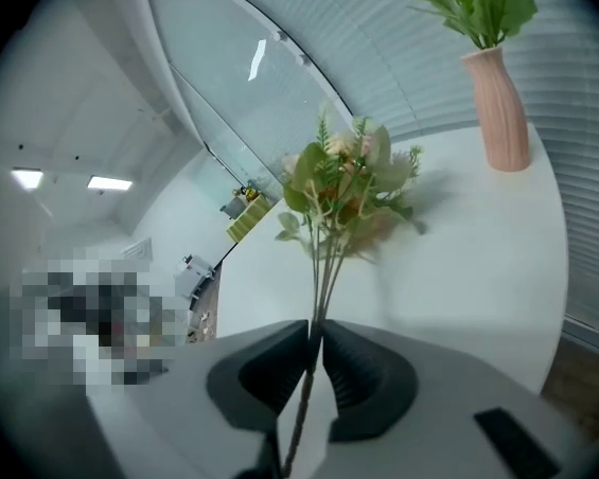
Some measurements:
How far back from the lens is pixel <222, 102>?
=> 85.7 cm
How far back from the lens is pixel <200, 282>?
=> 355.7 cm
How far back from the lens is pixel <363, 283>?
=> 16.2 cm
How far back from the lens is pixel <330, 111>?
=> 41.5 cm
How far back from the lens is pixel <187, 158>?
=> 310.5 cm
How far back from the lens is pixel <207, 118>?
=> 137.0 cm
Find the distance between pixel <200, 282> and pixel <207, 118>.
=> 351.2 cm
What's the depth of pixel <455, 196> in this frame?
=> 13.9 cm
